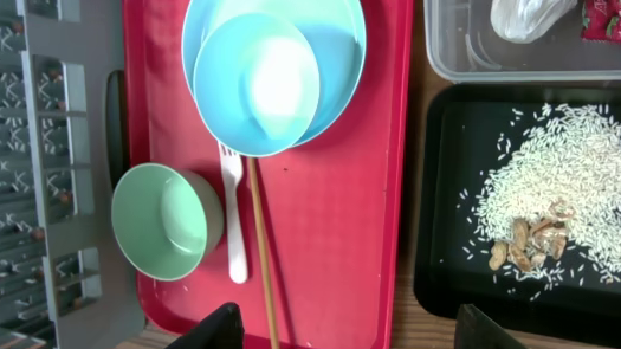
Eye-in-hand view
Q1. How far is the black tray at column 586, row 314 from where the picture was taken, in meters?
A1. About 0.313 meters.

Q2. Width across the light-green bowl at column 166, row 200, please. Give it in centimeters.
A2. Approximately 11.7 centimeters.

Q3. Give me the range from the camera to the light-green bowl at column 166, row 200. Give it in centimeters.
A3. That's 42.1 centimeters.

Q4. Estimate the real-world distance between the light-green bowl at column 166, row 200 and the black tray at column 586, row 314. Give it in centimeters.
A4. Approximately 42.0 centimeters.

